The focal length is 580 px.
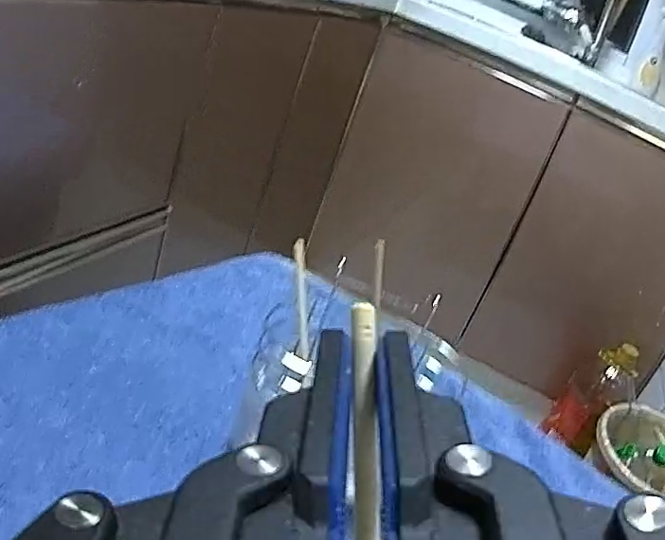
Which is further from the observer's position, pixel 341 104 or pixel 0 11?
pixel 341 104

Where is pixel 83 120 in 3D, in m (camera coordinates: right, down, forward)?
(-0.283, -0.160, 0.598)

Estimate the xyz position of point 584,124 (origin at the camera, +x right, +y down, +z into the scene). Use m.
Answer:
(0.516, -0.288, 1.083)

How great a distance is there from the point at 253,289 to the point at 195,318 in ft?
0.315

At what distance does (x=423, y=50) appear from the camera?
118.2 cm

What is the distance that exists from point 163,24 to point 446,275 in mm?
903

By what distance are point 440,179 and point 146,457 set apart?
0.993 meters

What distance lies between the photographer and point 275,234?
1274 mm

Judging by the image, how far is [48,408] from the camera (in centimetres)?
41.7

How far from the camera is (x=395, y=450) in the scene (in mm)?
86

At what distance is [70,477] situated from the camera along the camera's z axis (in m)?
0.375

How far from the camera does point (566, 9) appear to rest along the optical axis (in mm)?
1407

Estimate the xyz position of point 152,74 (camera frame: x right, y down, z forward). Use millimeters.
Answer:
(-224, -233, 659)

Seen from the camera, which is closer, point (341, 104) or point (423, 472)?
point (423, 472)

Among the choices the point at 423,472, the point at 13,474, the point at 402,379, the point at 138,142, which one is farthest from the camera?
the point at 138,142

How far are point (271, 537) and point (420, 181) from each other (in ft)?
4.118

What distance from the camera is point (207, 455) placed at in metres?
0.441

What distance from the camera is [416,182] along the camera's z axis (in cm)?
129.6

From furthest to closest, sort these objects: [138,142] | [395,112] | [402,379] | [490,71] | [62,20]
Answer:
[395,112]
[490,71]
[138,142]
[62,20]
[402,379]

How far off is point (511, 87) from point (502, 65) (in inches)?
1.95

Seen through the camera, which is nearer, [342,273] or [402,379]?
[402,379]

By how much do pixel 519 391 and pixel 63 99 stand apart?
118.4 cm

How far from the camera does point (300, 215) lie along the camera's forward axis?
1342mm
